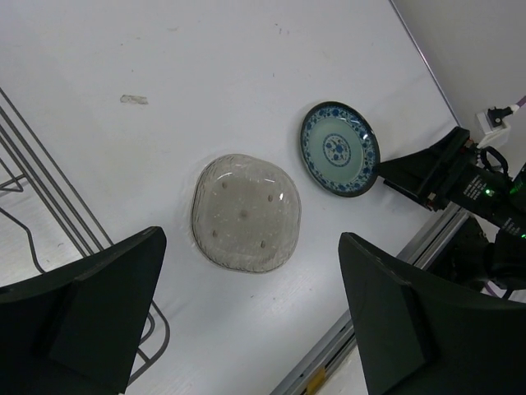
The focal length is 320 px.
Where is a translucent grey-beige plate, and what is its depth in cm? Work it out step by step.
Pixel: (247, 206)
Opposite edges: (237, 270), (255, 159)
Size in pixels = √((255 - 237)² + (270 - 159)²) = 112 px
True size ≈ 14.3 cm
Depth = focal length · true size / size in pixels = 320 · 14.3 / 112 = 40.9 cm
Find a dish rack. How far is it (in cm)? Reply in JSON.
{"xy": [50, 230], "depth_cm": 31.9}
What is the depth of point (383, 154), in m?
0.547
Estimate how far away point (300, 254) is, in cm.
44.0
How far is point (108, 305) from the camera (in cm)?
9.9
